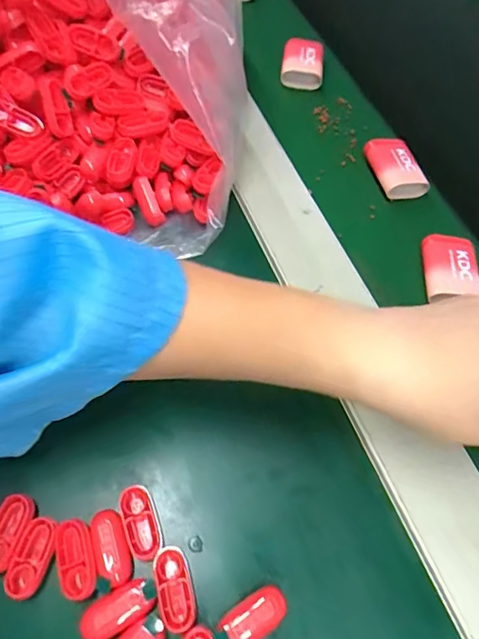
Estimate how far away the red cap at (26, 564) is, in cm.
22.1
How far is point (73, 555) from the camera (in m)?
0.22
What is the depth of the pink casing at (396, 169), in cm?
35.8
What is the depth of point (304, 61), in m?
0.40
